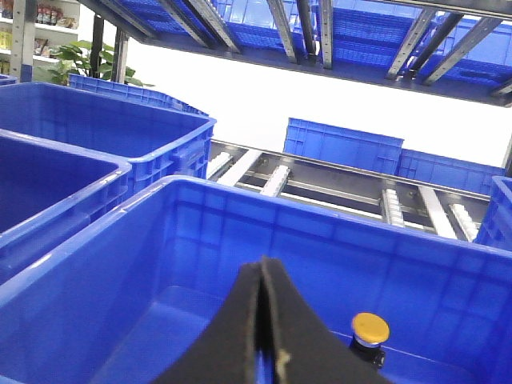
Planning a pinch grasp: is the yellow button located at [370, 327] narrower than the 6 centimetres finger gap? yep
